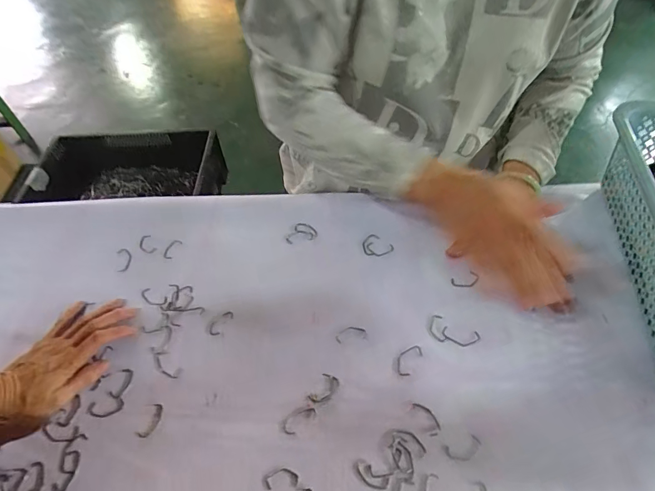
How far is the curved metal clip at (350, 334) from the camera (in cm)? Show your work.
Edge pixels: (335, 336), (366, 331)
True size: about 3.7 cm
Size in pixels = sqrt((366 - 335)^2 + (336 - 331)^2) = 31 px
Focal length: about 410 px
Distance = focal length * true size / size in pixels = 410 * 3.7 / 31 = 48.9 cm
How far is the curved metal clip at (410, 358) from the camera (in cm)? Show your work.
Edge pixels: (418, 345), (398, 375)
True size: about 4.0 cm
Size in pixels = sqrt((418 - 398)^2 + (375 - 345)^2) = 36 px
Distance = focal length * true size / size in pixels = 410 * 4.0 / 36 = 45.6 cm
